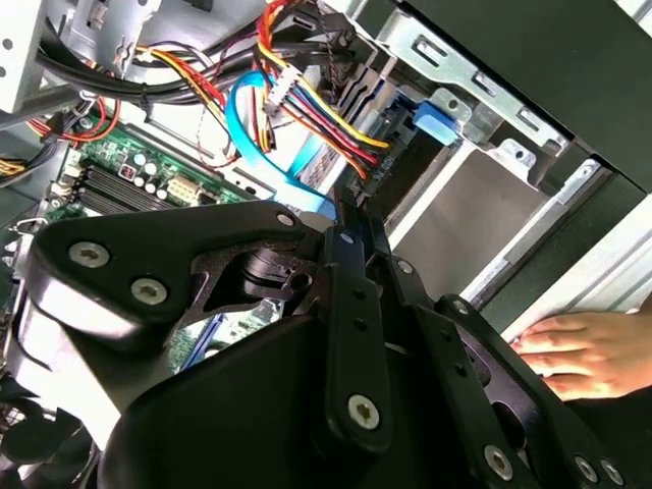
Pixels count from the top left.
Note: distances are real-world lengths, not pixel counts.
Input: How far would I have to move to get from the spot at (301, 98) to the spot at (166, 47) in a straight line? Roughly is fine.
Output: 16 centimetres.
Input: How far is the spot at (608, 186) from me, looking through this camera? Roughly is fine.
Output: 15 centimetres.
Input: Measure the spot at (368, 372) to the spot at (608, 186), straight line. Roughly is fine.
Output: 14 centimetres.
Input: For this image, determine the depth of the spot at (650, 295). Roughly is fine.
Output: 40 centimetres.
